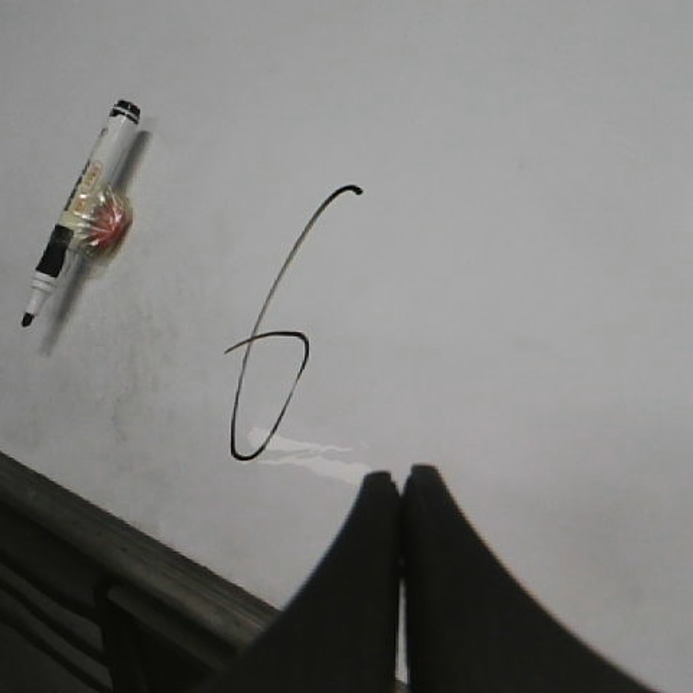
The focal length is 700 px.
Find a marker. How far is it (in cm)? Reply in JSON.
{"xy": [114, 140], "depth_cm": 40.9}
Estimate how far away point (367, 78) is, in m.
0.357
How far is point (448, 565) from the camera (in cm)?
8.3
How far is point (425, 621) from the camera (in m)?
0.078
